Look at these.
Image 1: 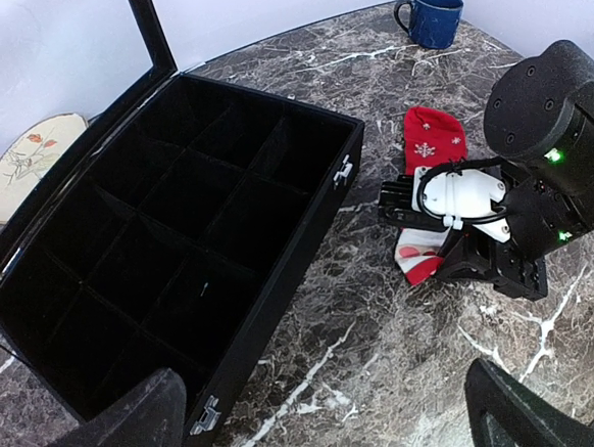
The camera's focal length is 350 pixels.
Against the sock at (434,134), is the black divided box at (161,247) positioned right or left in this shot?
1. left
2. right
1. left
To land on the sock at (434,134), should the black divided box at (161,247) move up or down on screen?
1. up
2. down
1. up
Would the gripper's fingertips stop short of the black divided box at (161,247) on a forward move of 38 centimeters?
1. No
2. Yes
1. No
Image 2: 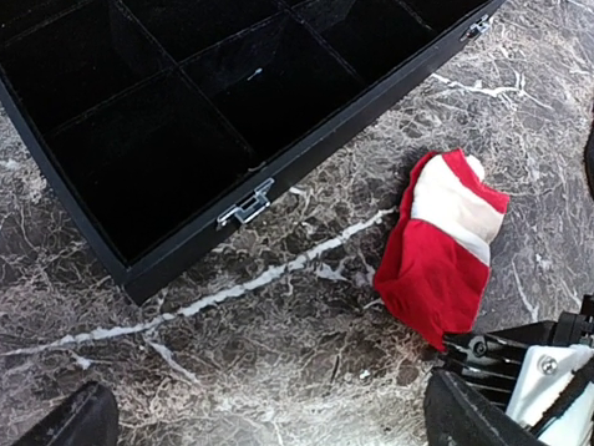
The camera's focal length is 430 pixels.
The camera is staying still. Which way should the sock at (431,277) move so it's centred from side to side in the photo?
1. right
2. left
2. left
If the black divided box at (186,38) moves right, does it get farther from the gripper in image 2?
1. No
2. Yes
1. No
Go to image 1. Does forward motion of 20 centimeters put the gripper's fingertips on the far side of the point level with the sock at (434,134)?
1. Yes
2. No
2. No
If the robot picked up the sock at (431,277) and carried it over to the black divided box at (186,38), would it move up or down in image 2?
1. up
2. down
1. up
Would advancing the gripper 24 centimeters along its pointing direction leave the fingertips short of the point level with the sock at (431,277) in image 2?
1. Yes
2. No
2. No
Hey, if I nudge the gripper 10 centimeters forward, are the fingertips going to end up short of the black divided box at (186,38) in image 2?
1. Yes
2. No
1. Yes
